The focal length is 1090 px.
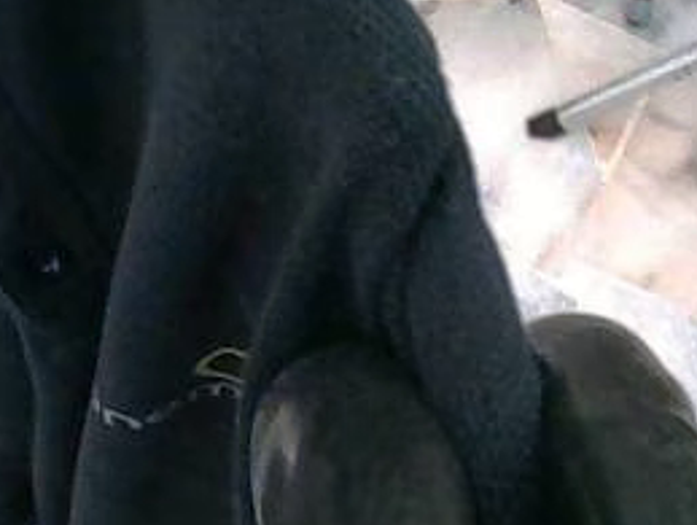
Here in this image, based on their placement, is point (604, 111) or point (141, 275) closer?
point (141, 275)

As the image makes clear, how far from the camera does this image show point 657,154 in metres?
1.126

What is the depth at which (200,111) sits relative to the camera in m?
0.095

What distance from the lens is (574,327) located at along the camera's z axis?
0.272ft

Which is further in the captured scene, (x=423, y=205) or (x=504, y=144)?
(x=504, y=144)

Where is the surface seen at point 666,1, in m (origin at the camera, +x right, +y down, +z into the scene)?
(0.345, -0.282, 1.224)

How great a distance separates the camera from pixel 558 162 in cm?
108.8

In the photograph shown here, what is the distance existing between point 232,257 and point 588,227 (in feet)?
3.253

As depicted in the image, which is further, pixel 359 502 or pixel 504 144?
pixel 504 144

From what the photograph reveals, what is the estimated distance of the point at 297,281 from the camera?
0.083 m

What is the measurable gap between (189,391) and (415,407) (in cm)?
6.9

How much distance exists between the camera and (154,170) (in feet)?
0.346

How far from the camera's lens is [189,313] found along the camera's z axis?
0.380 ft

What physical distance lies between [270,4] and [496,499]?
3.9 cm

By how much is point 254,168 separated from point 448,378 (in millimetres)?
30

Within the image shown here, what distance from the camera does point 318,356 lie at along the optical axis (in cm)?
8.0

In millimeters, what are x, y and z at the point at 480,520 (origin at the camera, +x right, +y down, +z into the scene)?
(8, 16, 67)

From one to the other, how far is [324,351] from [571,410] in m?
0.019

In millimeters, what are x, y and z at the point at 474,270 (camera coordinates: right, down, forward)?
(8, 1, 74)

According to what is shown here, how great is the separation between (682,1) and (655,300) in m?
0.375

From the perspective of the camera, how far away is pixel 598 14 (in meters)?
1.186

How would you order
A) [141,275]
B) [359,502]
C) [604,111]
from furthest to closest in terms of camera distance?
[604,111]
[141,275]
[359,502]

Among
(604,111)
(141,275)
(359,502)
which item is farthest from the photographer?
(604,111)
